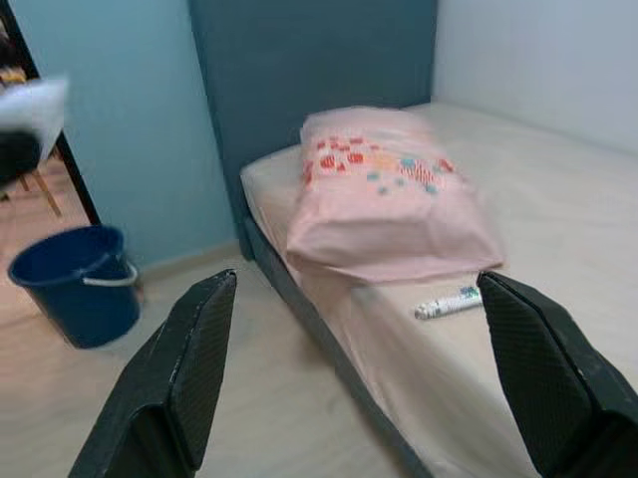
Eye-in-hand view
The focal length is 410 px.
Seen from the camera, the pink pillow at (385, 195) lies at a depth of 72.3 cm.
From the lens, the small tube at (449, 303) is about 66.0 cm away.
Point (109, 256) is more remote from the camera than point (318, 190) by 34.9 cm.
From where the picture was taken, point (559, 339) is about 7.8 cm away.
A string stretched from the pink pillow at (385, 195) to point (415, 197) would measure 5.2 cm.
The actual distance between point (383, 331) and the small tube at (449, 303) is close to 12.1 cm.
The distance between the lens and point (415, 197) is 71.3 cm.
